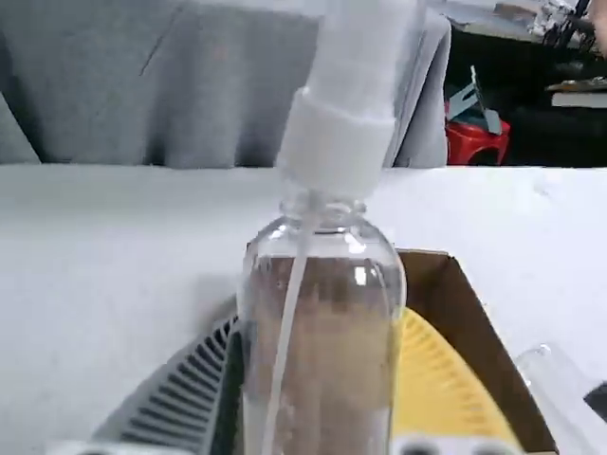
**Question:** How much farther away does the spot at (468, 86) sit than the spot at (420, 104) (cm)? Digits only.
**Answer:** 98.1

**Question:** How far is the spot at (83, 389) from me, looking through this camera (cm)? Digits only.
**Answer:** 25.2

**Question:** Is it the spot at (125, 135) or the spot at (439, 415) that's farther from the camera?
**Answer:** spot at (125, 135)

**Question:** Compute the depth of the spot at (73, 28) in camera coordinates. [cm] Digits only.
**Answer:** 34.3

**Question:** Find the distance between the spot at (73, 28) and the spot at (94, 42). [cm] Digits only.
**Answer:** 1.7

